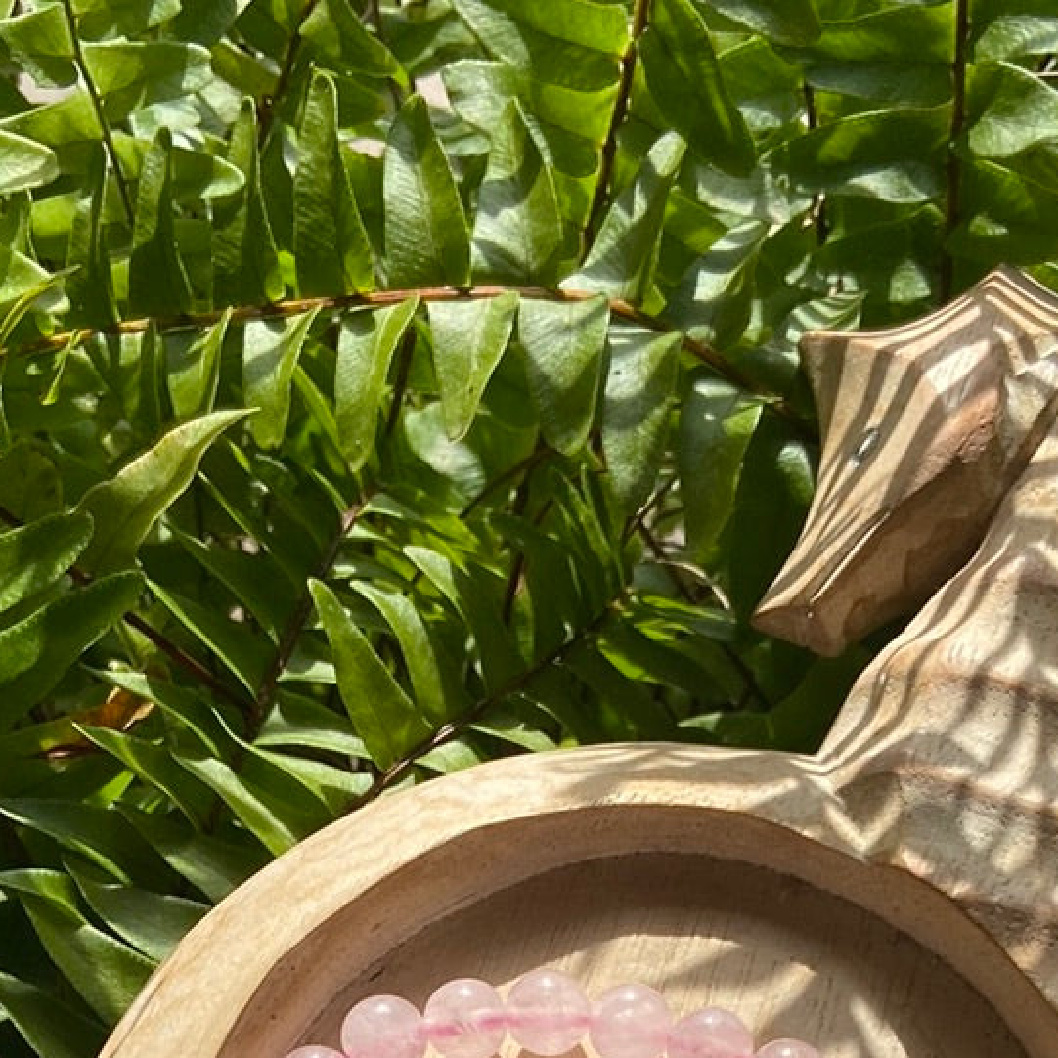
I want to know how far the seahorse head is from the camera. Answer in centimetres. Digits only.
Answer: 34.6
